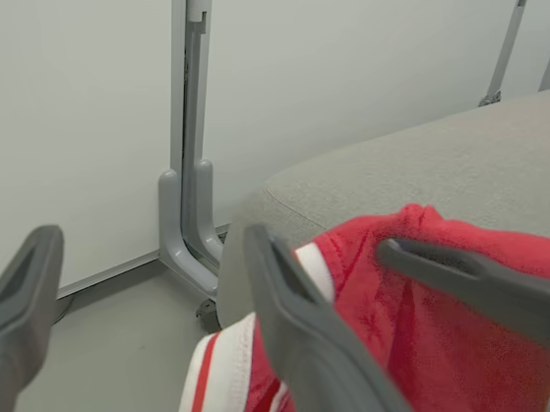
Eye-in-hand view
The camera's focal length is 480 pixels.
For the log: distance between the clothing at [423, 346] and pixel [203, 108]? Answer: 71.4cm
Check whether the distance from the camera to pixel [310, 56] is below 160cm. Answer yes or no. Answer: Yes
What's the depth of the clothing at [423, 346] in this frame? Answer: 16.9cm
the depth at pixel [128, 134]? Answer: 73.8cm
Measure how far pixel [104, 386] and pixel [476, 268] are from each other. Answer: 68.0cm
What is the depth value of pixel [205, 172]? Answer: 89.1cm
